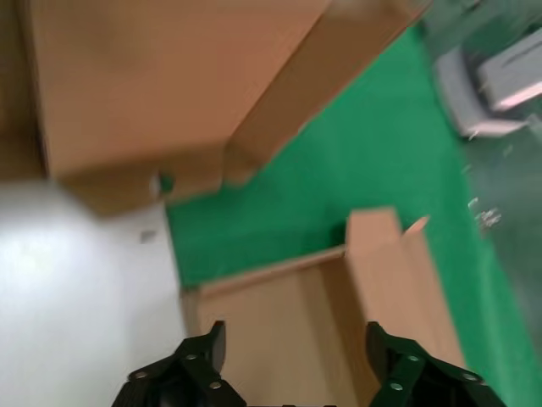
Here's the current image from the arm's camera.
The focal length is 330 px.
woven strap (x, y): Not in this picture.
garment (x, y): Not visible.
box floor position in the image: column 279, row 322
camera depth of the spot at pixel column 340, row 331: 0.402 metres.
camera depth of the spot at pixel column 165, row 118: 0.272 metres.
